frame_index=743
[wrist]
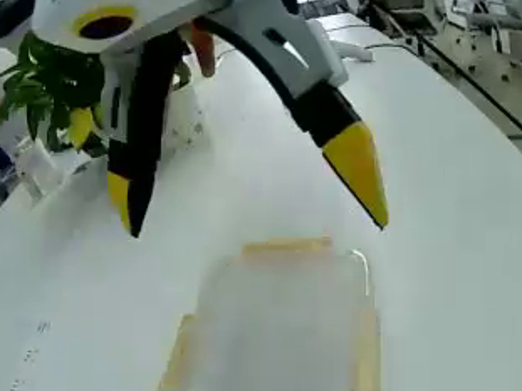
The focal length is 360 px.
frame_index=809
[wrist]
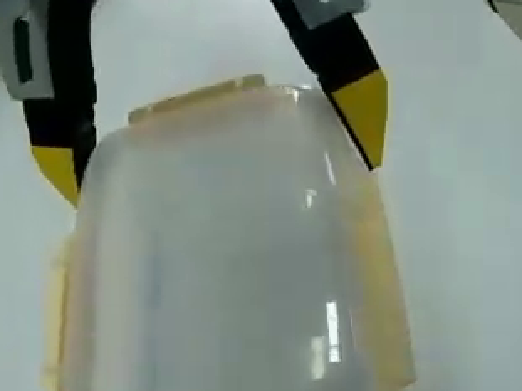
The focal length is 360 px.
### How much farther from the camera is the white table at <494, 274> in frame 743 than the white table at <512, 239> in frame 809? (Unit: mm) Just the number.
91

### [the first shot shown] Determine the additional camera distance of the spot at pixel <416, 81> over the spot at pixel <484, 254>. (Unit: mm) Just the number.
355

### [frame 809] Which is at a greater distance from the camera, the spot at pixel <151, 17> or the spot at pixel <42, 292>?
spot at pixel <151, 17>

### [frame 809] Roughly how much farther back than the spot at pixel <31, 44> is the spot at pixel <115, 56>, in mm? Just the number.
263

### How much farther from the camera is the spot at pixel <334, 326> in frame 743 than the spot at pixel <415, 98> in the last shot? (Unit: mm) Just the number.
39

